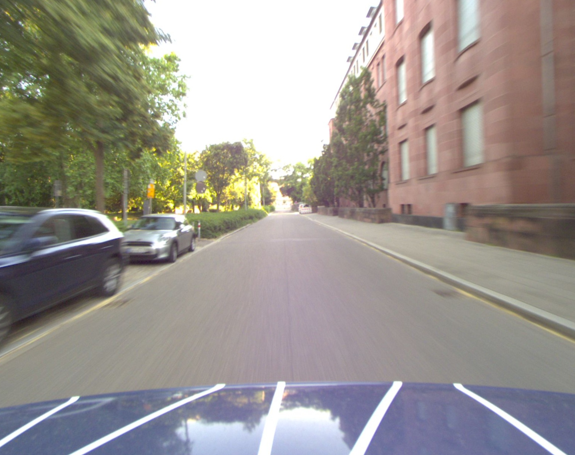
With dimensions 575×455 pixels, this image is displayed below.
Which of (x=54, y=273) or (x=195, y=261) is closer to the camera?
(x=54, y=273)

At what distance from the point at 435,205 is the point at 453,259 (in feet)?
22.9

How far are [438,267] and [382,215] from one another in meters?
13.5

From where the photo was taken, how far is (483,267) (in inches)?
309

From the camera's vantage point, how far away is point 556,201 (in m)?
10.3

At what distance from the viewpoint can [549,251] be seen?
7613 mm

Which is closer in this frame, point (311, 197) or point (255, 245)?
point (255, 245)

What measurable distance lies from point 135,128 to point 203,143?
19.4 meters

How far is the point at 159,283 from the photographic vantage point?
26.8 ft

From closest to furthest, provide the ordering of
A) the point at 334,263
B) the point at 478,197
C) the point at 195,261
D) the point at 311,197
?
the point at 334,263 < the point at 195,261 < the point at 478,197 < the point at 311,197

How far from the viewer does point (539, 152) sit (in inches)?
402

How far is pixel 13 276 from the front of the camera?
411cm

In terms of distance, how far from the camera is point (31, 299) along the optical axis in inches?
174

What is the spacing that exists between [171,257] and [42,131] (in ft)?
27.0

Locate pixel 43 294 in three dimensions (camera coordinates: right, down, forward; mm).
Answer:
(-3285, 885, 4616)

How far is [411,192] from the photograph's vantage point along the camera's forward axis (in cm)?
1814

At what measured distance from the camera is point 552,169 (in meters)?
10.2

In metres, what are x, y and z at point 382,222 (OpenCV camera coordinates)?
(5.86, -0.35, 21.50)

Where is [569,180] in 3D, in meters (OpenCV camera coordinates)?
(8.30, -1.41, 10.23)

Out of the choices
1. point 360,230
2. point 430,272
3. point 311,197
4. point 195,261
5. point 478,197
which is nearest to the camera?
point 430,272

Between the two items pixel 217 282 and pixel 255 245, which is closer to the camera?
pixel 217 282

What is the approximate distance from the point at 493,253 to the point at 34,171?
39.1m

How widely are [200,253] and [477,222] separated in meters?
9.54
